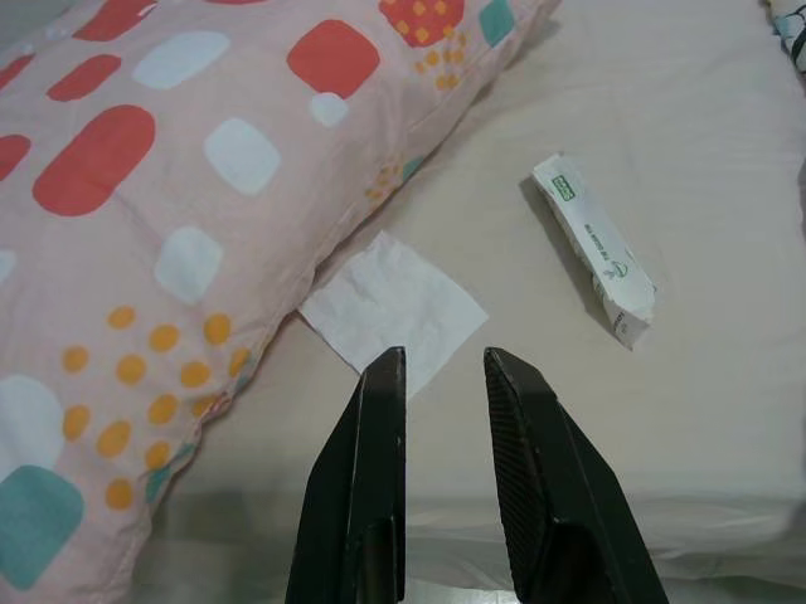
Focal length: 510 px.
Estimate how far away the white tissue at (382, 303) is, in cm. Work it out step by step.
True size ≈ 10.5 cm
Edge pixels: (344, 265), (443, 364)
Apparent size = √((443 − 344)² + (364 − 265)²) = 140 px
Distance from the camera = focal length × true size ÷ apparent size = 510 × 10.5 ÷ 140 = 38.2 cm
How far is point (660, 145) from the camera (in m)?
0.478
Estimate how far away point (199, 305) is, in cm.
27.9
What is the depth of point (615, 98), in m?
0.511
